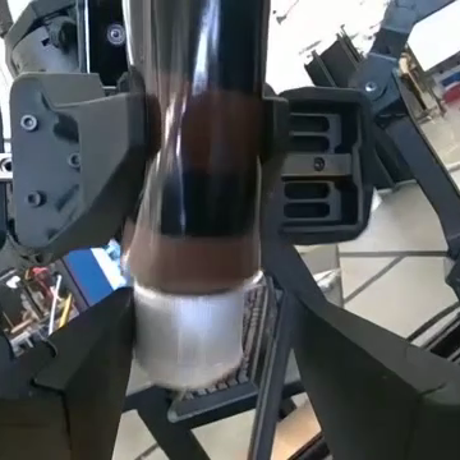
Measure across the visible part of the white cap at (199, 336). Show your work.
Real span: about 2.4 cm
Edge pixels: (136, 335), (241, 337)
Span in the image = sqrt((241 - 136)^2 + (337 - 335)^2) = 105 px
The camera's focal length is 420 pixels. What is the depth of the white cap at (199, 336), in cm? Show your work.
Depth = focal length * real span / span in the image = 420 * 2.4 / 105 = 9.6 cm
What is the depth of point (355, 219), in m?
0.17
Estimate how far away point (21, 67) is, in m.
0.23
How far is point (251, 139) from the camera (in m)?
0.08
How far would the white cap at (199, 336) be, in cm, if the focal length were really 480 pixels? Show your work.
Depth = focal length * real span / span in the image = 480 * 2.4 / 105 = 11.0 cm
